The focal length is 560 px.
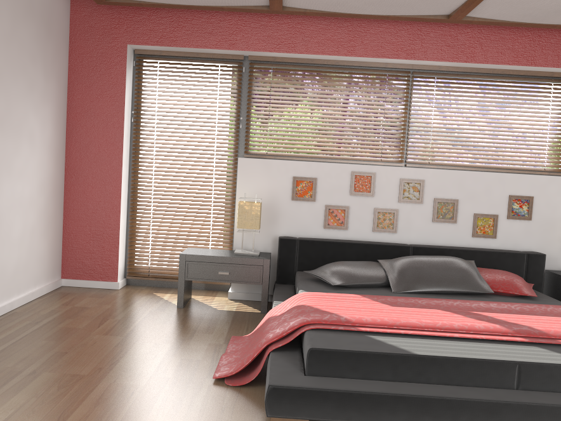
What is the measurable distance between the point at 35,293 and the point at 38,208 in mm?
660

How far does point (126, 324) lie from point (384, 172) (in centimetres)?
239

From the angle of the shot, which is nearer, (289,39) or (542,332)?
(542,332)

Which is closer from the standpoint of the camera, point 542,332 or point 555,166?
point 542,332

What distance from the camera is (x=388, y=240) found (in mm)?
4748

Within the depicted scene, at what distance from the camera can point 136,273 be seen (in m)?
5.06

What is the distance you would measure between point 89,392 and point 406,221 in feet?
9.83

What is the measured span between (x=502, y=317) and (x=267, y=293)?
1799 millimetres

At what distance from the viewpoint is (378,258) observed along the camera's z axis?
456 centimetres

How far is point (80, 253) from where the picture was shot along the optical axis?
4859 millimetres

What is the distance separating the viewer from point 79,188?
15.8 feet

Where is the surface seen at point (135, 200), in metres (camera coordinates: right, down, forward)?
(-1.30, -0.09, 5.01)

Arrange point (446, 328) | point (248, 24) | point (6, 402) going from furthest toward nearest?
point (248, 24)
point (446, 328)
point (6, 402)

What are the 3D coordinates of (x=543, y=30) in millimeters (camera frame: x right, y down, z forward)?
(2184, -1492, 4747)

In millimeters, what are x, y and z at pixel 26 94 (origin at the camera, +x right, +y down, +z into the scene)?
(-1832, -835, 4038)

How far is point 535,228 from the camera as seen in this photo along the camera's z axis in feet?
15.5

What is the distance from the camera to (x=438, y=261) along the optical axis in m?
4.06

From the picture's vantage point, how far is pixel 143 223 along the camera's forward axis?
504 cm

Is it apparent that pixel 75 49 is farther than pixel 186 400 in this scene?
Yes

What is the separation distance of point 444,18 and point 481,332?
8.80 ft

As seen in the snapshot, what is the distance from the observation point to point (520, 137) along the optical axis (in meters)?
5.03

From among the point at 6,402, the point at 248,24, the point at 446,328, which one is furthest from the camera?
the point at 248,24

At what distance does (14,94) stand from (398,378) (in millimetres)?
3132
